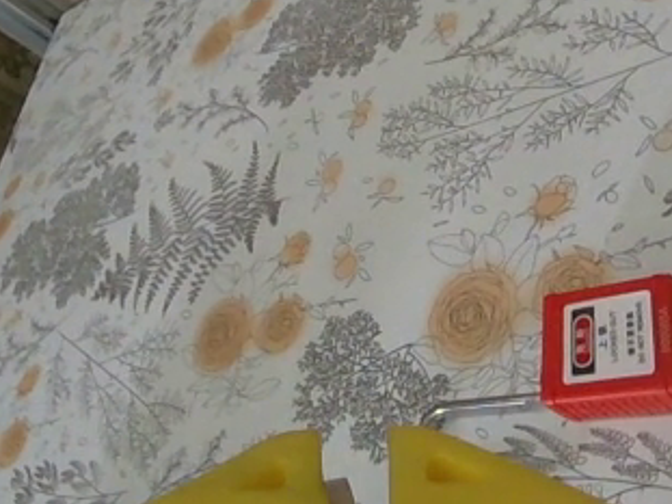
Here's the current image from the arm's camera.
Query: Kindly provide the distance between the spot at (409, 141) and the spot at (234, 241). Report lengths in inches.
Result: 4.6 inches.
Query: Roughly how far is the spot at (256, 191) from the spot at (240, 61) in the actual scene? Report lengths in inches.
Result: 4.7 inches.
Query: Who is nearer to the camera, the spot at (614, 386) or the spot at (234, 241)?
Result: The spot at (614, 386).
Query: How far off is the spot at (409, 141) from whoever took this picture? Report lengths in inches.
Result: 15.8 inches.
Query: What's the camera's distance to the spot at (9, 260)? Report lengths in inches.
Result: 25.0 inches.
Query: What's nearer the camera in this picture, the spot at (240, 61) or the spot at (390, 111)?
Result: The spot at (390, 111).
